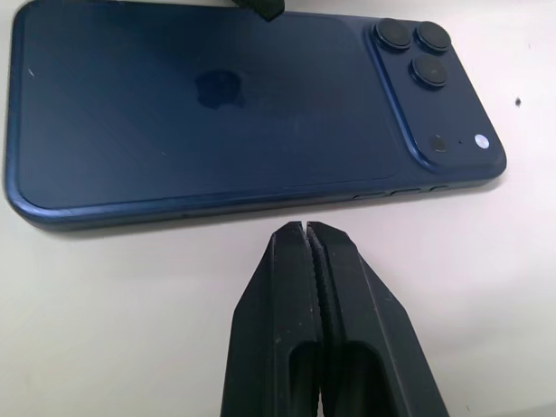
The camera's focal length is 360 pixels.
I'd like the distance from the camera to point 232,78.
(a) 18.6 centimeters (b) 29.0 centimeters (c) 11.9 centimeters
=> (c)
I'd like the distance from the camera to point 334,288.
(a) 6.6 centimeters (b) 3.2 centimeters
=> (a)
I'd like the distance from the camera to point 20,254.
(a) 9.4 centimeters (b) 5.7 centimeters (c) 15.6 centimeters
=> (a)
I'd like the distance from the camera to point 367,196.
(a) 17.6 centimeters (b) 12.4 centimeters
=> (b)
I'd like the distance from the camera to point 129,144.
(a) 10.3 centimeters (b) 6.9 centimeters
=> (a)
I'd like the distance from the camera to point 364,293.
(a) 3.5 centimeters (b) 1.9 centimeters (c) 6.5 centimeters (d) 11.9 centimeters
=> (c)
